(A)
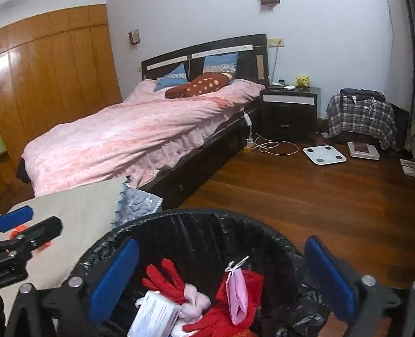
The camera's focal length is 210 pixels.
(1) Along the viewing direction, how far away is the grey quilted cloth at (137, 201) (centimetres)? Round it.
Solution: 58
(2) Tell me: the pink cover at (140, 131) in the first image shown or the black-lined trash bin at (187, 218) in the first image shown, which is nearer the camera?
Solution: black-lined trash bin
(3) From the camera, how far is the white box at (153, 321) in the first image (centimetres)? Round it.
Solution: 25
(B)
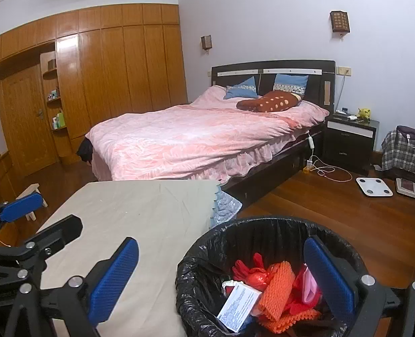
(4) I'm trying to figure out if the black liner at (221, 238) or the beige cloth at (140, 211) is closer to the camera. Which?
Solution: black liner
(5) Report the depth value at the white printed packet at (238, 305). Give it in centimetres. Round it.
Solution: 35
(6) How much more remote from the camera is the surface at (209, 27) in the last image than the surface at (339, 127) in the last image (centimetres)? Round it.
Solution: 129
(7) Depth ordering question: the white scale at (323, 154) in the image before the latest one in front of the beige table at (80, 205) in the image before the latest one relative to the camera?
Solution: No
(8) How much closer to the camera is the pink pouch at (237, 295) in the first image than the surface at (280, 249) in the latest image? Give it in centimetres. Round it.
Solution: 18
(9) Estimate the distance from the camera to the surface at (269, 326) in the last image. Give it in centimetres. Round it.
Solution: 30
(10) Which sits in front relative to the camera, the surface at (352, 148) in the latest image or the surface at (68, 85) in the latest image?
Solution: surface at (352, 148) in the latest image
